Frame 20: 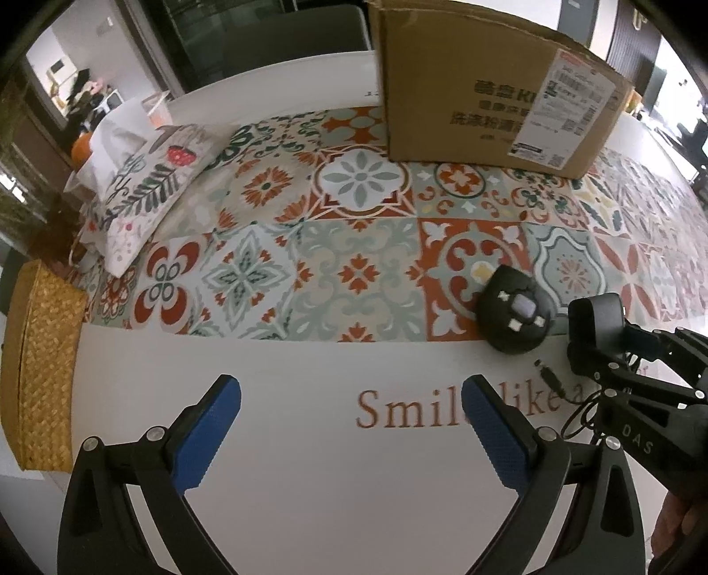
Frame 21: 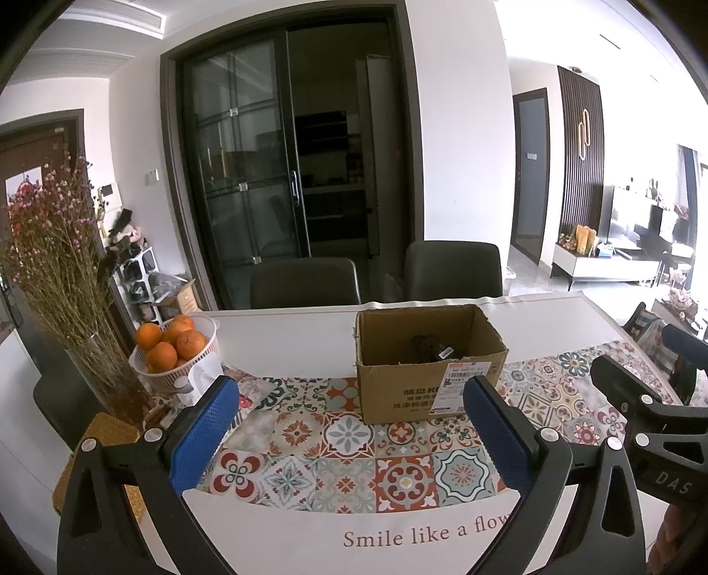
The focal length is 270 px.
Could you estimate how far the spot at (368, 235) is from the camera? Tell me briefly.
Close to 181.9 centimeters.
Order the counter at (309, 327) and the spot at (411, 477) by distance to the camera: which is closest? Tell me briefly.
the spot at (411, 477)
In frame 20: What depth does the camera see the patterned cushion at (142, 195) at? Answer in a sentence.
That's 20.8 centimeters.
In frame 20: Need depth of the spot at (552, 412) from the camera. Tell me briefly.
14.2 centimeters from the camera.
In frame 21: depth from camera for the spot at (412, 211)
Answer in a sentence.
It's roughly 153.4 centimeters from the lens.
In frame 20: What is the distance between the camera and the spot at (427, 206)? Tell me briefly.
21.2 centimeters or so.
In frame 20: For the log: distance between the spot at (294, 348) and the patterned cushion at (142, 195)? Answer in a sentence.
I get 23.3 centimeters.
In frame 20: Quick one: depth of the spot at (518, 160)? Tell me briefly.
Roughly 20.6 centimeters.
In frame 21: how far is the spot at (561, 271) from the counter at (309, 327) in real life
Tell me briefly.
Roughly 280.3 centimeters.
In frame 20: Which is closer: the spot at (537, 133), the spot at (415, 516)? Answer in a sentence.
Pretty sure it's the spot at (415, 516).
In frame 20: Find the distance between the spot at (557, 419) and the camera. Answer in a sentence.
That's 13.9 centimeters.
